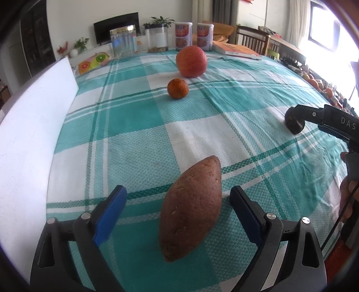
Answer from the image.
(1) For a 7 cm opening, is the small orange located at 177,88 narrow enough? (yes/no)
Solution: Yes.
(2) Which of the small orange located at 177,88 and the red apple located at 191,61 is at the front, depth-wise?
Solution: The small orange.
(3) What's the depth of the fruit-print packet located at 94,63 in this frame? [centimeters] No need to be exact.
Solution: 34 cm.
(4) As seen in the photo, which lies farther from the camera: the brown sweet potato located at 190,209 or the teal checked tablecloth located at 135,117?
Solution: The teal checked tablecloth.
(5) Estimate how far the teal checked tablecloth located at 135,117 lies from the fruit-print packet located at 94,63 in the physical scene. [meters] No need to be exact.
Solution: 0.36 m.
